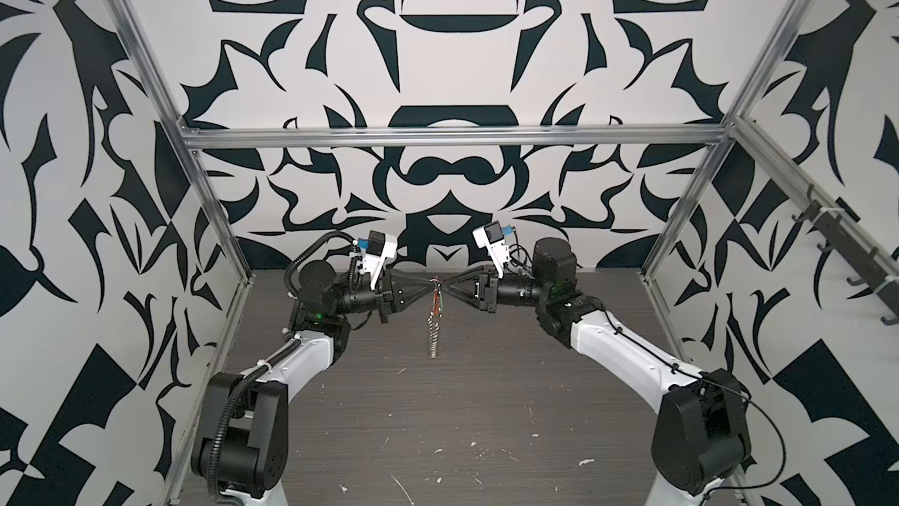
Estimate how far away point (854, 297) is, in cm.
68.4
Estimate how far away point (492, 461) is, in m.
0.895
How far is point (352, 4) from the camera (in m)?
0.773
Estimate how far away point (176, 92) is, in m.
0.894
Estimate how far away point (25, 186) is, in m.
0.599
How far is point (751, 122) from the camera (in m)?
0.900
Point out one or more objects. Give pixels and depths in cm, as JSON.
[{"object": "aluminium frame back bar", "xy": [185, 131], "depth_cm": 93.8}]
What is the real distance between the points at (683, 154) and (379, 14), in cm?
75.5
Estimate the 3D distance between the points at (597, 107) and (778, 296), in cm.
52.9
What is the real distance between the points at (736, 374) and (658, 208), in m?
0.456
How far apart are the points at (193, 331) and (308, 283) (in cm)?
53.0
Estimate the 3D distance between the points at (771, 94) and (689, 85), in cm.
15.1
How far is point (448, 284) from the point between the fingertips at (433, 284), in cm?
2.6
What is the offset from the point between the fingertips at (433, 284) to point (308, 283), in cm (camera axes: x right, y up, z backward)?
-19.6, -0.4, 9.2
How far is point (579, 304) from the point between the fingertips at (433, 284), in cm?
24.7
